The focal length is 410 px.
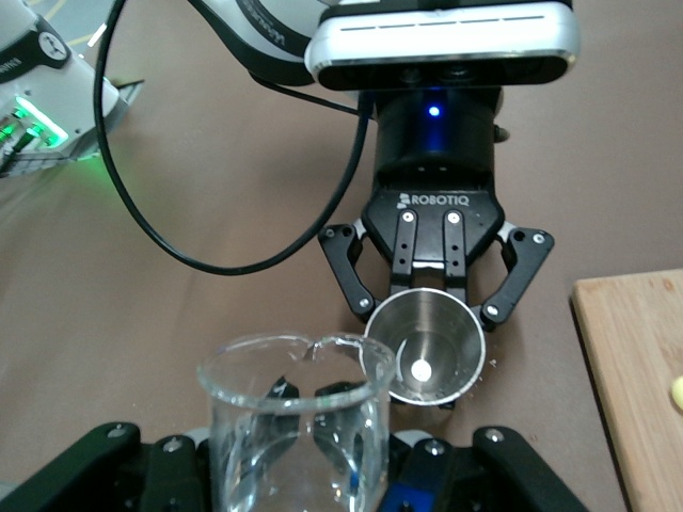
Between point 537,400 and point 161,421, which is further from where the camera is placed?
point 161,421

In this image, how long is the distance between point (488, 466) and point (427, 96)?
19.9 centimetres

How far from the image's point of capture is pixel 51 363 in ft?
1.371

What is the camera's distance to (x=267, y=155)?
1.632 ft

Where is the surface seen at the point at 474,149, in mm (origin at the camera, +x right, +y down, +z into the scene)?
(74, -61, 234)

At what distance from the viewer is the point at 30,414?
389mm

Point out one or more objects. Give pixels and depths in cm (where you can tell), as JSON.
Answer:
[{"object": "jigger", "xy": [426, 362], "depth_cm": 19.5}, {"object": "glass", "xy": [294, 417]}]

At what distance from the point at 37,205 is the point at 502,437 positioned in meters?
0.711

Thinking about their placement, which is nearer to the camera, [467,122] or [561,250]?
[467,122]

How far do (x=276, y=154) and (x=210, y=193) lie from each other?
92 mm

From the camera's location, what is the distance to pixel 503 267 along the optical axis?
1.059 feet

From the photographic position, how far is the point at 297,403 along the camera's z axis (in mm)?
99

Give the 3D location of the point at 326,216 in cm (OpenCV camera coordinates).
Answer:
(-1.1, -2.6, 25.5)

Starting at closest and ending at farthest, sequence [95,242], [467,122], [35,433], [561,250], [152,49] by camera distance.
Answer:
[467,122], [561,250], [35,433], [95,242], [152,49]

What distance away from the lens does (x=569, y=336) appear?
280 mm

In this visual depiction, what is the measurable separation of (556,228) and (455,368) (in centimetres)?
20.0

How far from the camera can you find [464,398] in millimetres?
279

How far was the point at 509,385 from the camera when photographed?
27.5 cm
